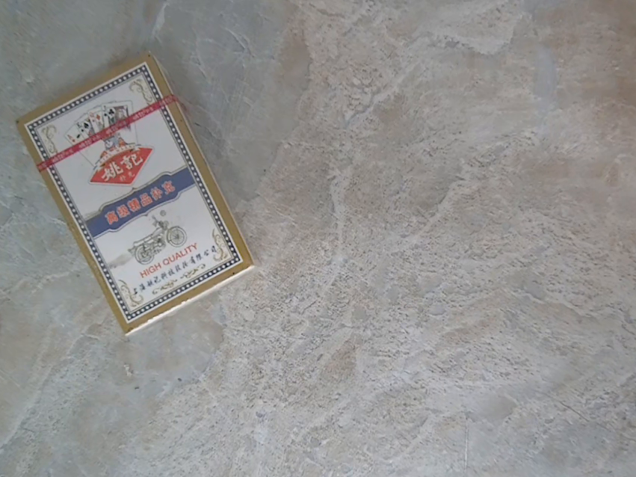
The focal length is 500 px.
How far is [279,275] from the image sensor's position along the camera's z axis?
0.717 ft

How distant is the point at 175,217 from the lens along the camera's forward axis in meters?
0.202

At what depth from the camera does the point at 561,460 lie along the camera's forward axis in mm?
215

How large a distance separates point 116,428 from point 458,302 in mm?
156

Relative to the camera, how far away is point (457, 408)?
0.216 meters

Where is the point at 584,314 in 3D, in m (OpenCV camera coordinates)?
(0.121, 0.033, 0.215)

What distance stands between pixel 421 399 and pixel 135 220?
0.138 metres

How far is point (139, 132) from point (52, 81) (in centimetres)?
5.0

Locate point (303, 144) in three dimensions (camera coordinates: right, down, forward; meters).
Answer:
(-0.005, -0.037, 0.219)

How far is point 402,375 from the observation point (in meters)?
0.217

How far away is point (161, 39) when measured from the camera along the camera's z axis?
220 millimetres

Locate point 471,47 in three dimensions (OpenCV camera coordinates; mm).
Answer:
(68, -77, 218)

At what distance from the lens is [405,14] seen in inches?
8.60

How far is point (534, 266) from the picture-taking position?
0.709ft

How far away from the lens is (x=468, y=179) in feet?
0.713

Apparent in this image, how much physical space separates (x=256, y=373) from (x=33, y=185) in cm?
11.8

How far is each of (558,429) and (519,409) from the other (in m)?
0.021
